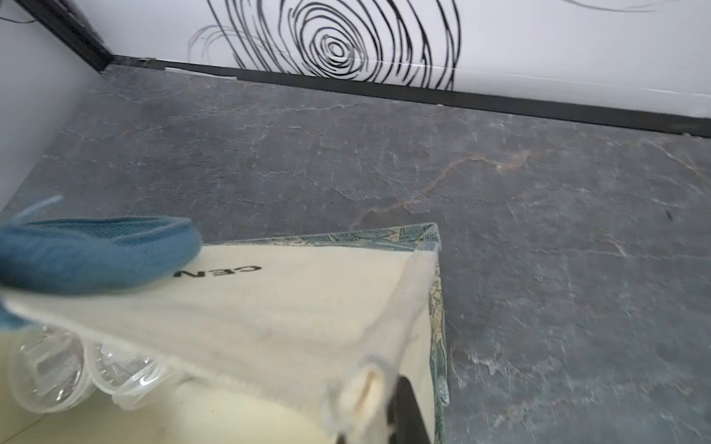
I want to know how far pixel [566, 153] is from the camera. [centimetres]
30.9 cm

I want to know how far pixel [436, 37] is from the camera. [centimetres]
34.8 cm

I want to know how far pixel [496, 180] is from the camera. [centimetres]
31.9 cm

